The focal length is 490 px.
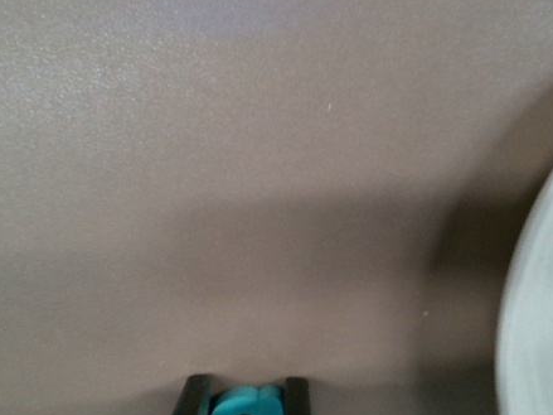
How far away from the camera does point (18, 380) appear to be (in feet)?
0.509

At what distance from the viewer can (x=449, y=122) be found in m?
0.144

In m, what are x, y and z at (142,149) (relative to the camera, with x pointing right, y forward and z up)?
(-0.040, 0.147, 0.017)

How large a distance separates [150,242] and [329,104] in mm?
68

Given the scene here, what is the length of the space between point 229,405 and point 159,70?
0.333ft

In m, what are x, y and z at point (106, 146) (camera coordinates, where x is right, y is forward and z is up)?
(-0.051, 0.147, 0.018)

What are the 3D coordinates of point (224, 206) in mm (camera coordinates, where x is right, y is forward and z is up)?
(-16, 148, 0)

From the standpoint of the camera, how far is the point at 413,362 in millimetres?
151

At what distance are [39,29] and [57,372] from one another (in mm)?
106

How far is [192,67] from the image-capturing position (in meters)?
0.145

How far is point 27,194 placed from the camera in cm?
14.9

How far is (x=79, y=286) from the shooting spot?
0.152 m

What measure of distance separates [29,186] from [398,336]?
0.123m

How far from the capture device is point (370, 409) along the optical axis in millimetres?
153

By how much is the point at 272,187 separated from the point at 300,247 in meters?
0.020

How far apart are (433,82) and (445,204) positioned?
0.118 ft

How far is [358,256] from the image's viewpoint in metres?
0.149

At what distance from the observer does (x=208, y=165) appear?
14.7cm
